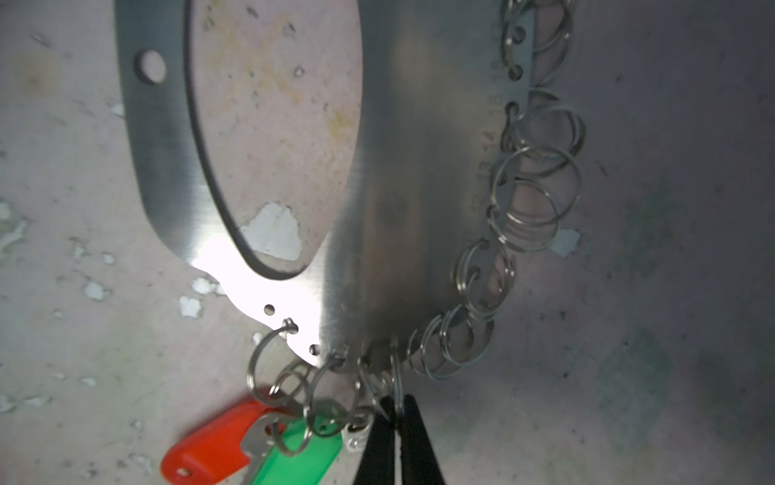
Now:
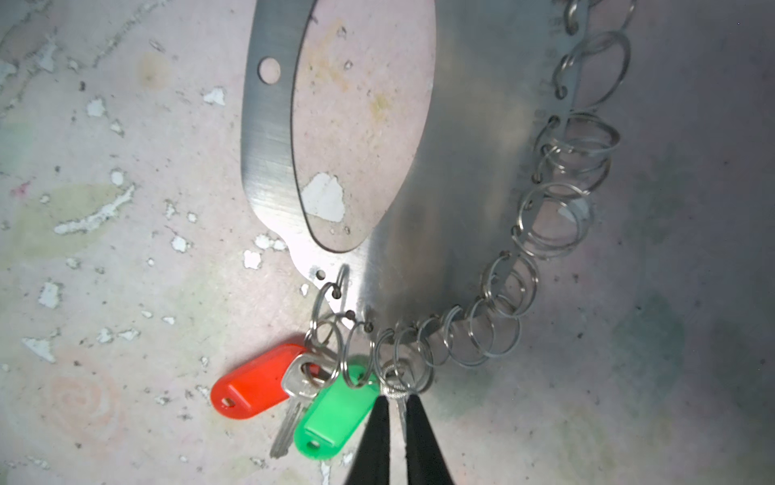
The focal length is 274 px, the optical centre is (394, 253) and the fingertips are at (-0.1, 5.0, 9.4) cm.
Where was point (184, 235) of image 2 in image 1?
[99, 280]
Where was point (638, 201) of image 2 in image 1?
[628, 233]
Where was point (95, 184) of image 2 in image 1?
out of view
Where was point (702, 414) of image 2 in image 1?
[684, 445]
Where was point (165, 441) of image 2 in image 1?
out of view
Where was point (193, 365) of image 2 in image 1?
[124, 432]
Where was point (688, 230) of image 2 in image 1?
[678, 262]
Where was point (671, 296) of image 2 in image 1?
[659, 330]
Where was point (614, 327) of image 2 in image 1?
[601, 364]
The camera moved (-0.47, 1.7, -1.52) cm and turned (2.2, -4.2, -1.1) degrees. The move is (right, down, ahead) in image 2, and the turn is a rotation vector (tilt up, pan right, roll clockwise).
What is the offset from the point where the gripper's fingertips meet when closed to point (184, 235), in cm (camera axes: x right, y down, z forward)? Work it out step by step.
Same point in image 1: (99, 280)
Lens distortion: small
With the camera's turn undone = (99, 280) rotated by (-2.2, 4.2, 1.1) degrees = (138, 283)
Disparity in y = 283 - 235 = 48 px
Pixels from centre = 283 - 253 = 30 px
Depth = (focal length * move down - pixels from centre * move ahead) / disparity = (274 * 1.7 - 30 * (-1.52)) / 48 = (465.8 - (-45.6)) / 48 = 511.4 / 48 = 10.7 cm
Right of the camera = (x - centre x) * depth / focal length = (184 - 394) * 10.7 / 274 = -8.2 cm
Down from the camera = (y - centre y) * depth / focal length = (235 - 253) * 10.7 / 274 = -0.7 cm
From the fingertips = (right, down, depth) - fingertips = (-8.2, -0.7, 10.7) - (-0.1, 5.0, 9.4) = (-8.1, -5.7, 1.3) cm
Between the fingers? no
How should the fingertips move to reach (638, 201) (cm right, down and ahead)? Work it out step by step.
Same point in image 1: (628, 233)
Lens distortion: small
With the camera's turn undone = (628, 233) rotated by (-2.2, 4.2, 1.1) degrees = (665, 248)
Disparity in y = 248 - 201 = 47 px
Pixels from centre = 248 - 253 = -5 px
Depth = (focal length * move down - pixels from centre * move ahead) / disparity = (274 * 1.7 - (-5) * (-1.52)) / 47 = (465.8 - 7.6) / 47 = 458.2 / 47 = 9.7 cm
Right of the camera = (x - centre x) * depth / focal length = (638 - 394) * 9.7 / 274 = 8.6 cm
Down from the camera = (y - centre y) * depth / focal length = (201 - 253) * 9.7 / 274 = -1.8 cm
From the fingertips = (right, down, depth) - fingertips = (8.6, -1.8, 9.7) - (-0.1, 5.0, 9.4) = (8.7, -6.8, 0.3) cm
Between the fingers? no
